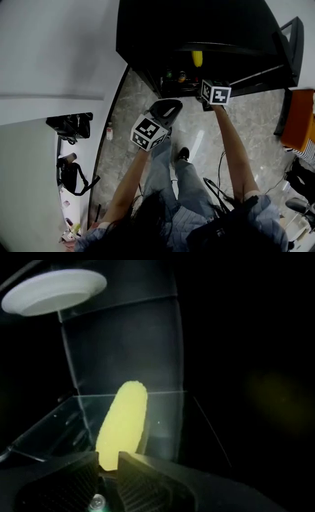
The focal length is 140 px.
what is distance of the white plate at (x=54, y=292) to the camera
roughly 12.5 centimetres
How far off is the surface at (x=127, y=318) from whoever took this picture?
roughly 28.2 centimetres
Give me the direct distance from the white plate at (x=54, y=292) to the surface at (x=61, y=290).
roughly 1.0 centimetres
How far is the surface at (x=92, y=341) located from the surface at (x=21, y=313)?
roughly 17.4 centimetres
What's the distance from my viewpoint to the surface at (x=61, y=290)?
roughly 13.1 centimetres
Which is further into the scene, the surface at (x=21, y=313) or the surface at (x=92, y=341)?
the surface at (x=92, y=341)
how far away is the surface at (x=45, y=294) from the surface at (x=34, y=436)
roughly 25.0 centimetres
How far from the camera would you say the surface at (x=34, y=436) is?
roughly 17.6 centimetres
